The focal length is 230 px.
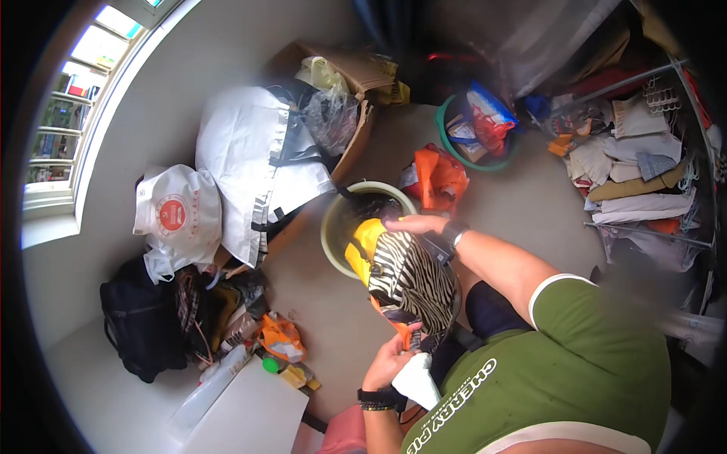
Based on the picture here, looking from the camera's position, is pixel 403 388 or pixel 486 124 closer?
pixel 403 388

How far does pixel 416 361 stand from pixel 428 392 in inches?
2.30

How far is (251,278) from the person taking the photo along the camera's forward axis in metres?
1.118

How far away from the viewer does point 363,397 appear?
0.342 m

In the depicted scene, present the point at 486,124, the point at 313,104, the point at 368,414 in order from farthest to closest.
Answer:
the point at 486,124
the point at 313,104
the point at 368,414

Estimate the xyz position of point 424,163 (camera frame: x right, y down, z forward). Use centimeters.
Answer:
(17.6, -28.1, 85.4)

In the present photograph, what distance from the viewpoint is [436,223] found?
0.452 meters

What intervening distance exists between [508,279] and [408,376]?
22.3cm

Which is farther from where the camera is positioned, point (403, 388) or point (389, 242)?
point (389, 242)

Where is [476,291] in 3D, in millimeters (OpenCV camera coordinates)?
(283, 158, 619)

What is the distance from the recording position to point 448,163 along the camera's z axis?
924 mm

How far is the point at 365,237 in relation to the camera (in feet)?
1.889

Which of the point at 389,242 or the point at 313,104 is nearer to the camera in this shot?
the point at 389,242

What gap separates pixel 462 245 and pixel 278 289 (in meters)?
1.078

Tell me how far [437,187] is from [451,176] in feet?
0.264

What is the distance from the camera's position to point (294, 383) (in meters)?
1.055

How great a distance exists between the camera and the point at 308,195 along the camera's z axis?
558mm

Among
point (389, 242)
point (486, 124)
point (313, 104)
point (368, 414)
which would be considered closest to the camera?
point (368, 414)

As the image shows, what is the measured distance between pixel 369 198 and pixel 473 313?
533 mm

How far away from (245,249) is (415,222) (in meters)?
0.493

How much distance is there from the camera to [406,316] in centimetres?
42.4

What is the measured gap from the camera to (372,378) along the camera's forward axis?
0.351 meters

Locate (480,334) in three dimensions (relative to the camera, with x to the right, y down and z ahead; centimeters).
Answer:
(23.3, 22.6, 46.4)
